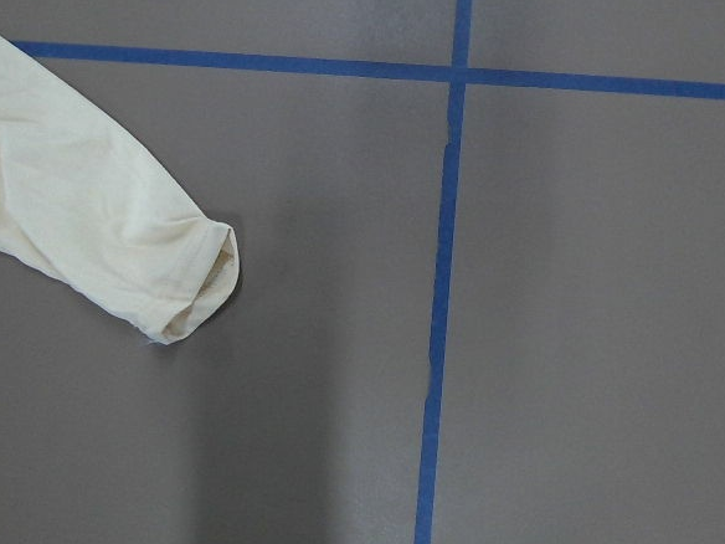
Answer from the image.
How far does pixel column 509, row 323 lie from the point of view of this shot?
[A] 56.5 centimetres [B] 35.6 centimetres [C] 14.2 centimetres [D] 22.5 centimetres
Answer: [B] 35.6 centimetres
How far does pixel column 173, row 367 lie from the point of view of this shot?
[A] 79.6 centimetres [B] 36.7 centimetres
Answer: [B] 36.7 centimetres
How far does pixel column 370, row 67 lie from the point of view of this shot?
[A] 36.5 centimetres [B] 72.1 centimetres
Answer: [A] 36.5 centimetres
